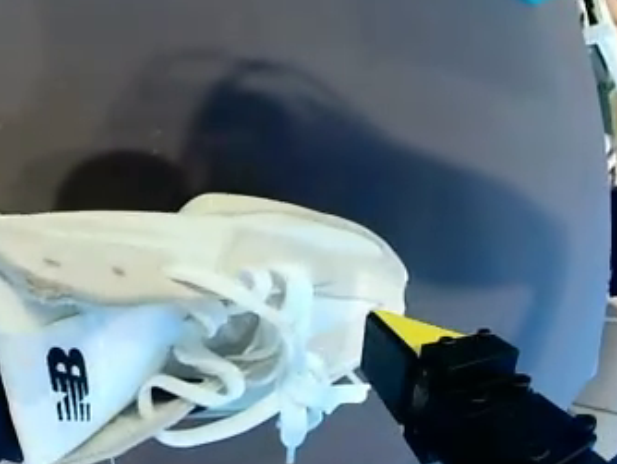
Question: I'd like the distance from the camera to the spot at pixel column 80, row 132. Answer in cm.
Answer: 16.1 cm

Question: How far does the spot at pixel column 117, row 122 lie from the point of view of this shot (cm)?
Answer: 17.1 cm

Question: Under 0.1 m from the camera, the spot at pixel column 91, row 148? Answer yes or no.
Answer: no

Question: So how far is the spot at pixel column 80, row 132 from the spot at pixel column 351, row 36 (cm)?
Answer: 18.9 cm

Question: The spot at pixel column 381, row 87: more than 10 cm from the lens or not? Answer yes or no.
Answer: yes

